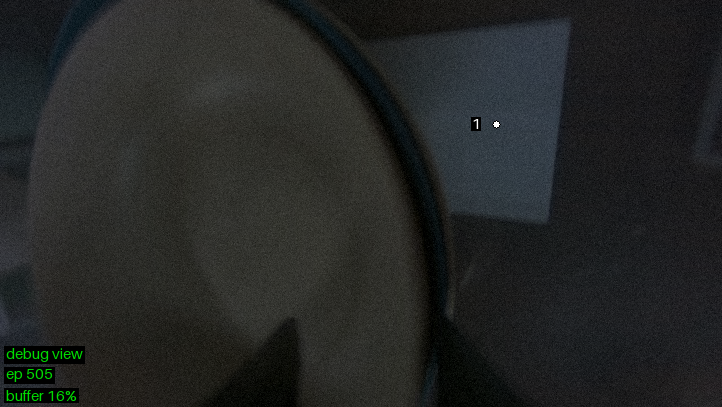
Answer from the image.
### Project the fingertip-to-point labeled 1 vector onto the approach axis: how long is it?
7.5 centimeters ahead.

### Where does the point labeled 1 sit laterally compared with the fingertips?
Best guess: 5.5 centimeters right.

